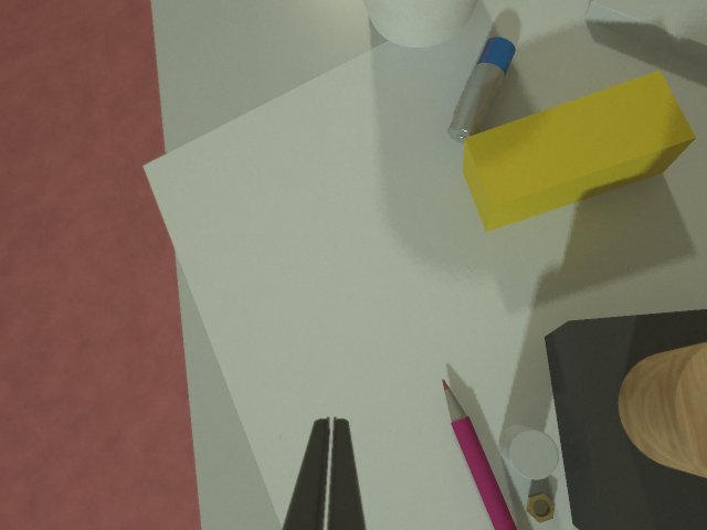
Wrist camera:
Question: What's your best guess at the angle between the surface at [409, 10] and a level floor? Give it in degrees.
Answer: 83

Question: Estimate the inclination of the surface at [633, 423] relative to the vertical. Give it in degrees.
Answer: 0

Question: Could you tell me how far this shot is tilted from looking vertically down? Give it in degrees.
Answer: 16

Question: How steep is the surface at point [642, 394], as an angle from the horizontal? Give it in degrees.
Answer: 90

